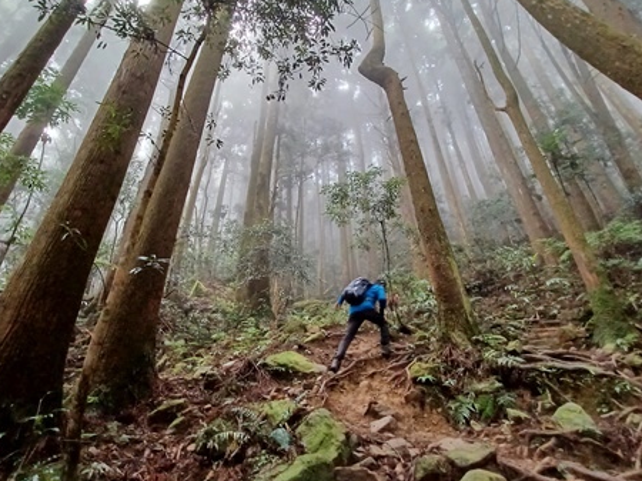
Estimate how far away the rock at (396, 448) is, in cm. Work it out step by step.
Opposite edges: (382, 447), (411, 447)
Real size ~ 28.8 cm
Size in pixels = 411 - 382 = 29 px
Focal length ~ 390 px
Depth = focal length * real size / size in pixels = 390 * 28.8 / 29 = 387.3 cm
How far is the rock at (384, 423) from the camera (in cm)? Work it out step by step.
Opposite edges: (369, 430), (395, 419)
Real size ~ 33.0 cm
Size in pixels = sqrt((395 - 369)**2 + (430 - 419)**2) = 28 px
Depth = focal length * real size / size in pixels = 390 * 33.0 / 28 = 459.6 cm
